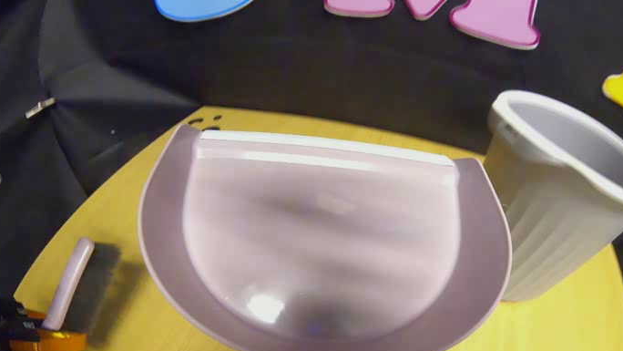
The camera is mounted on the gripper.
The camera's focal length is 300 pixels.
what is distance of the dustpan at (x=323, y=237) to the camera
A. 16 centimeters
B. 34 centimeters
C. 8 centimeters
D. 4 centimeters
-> A. 16 centimeters
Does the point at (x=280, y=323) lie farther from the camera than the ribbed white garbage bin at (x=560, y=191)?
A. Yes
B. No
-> B. No
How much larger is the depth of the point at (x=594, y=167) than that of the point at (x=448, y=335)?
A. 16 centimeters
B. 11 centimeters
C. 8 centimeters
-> A. 16 centimeters
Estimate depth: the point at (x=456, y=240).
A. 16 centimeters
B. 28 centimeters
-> A. 16 centimeters
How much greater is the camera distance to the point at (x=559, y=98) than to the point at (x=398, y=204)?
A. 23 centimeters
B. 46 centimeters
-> A. 23 centimeters
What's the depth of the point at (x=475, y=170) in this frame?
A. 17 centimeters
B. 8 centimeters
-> A. 17 centimeters
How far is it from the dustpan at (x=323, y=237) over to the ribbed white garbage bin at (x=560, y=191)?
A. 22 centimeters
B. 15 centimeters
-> A. 22 centimeters
